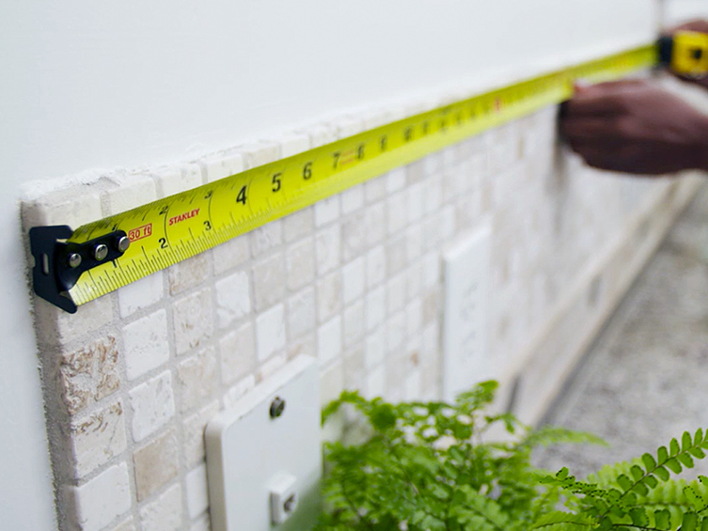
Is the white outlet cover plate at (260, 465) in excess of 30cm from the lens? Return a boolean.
True
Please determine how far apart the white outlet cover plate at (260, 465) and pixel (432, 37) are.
25.3cm.
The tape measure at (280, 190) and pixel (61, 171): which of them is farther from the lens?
The tape measure at (280, 190).
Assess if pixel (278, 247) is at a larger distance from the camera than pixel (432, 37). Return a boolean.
False
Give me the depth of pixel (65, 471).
47.7cm.
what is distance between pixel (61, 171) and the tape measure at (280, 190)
11.9cm.
